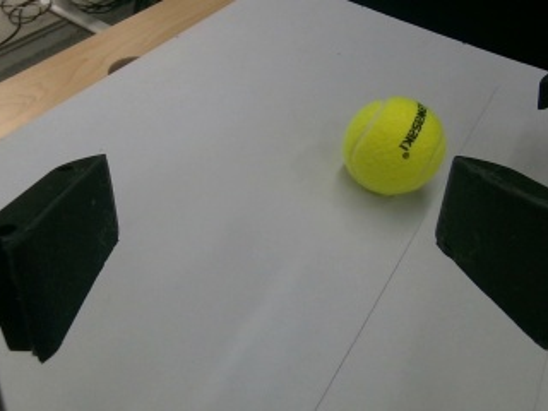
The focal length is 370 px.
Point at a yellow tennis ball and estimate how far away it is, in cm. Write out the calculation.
Location: (394, 146)
Opposite edges: (343, 145), (444, 145)
Size in pixels = 444 - 343 = 101 px
Actual size ≈ 6.3 cm
Depth = focal length · actual size / size in pixels = 370 · 6.3 / 101 = 23.1 cm
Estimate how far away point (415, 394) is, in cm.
19.4
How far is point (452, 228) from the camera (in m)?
0.087
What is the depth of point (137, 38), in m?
0.426
